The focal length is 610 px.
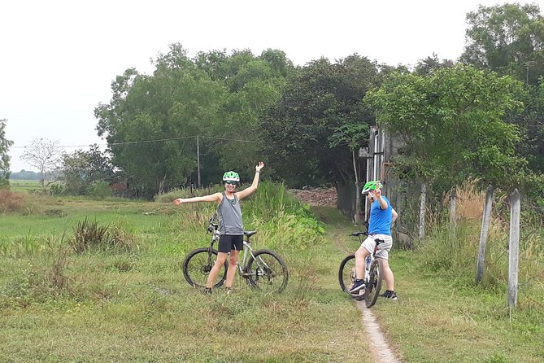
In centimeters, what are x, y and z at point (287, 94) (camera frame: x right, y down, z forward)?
(63, -358, 2486)

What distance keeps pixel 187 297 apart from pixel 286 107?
17.1 metres

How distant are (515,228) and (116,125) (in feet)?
147

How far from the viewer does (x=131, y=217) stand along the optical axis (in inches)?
992

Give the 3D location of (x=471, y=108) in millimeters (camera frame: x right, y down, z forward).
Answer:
(4231, -1546, 12891)

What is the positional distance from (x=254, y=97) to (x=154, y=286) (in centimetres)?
2864

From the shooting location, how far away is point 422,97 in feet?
42.7

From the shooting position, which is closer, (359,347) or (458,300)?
(359,347)

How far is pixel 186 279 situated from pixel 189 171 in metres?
37.3

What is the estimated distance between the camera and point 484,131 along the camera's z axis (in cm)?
1266

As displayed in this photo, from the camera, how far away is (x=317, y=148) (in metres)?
23.7

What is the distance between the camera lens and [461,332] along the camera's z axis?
6.22 m

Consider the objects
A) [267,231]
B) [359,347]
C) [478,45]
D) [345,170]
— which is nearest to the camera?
[359,347]

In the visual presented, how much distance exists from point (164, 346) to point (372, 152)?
46.6ft

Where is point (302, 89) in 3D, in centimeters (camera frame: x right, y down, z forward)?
(119, -362, 2403)

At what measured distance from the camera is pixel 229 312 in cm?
691

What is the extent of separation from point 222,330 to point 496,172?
8682 mm

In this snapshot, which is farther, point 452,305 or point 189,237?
point 189,237

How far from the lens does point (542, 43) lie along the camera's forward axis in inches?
1169

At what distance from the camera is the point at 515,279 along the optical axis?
280 inches

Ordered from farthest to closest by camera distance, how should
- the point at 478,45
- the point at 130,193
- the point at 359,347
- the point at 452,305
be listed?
the point at 130,193 → the point at 478,45 → the point at 452,305 → the point at 359,347

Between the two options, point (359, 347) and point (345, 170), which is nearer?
point (359, 347)

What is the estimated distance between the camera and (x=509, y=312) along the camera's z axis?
6.96 m
